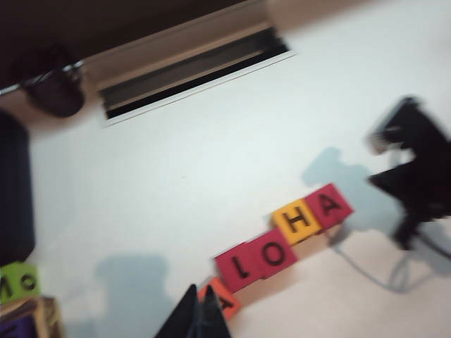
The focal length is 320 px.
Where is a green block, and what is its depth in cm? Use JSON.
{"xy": [19, 282], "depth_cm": 44.2}
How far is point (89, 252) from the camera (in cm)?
50.3
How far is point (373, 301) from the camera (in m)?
0.447
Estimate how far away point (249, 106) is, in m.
0.588
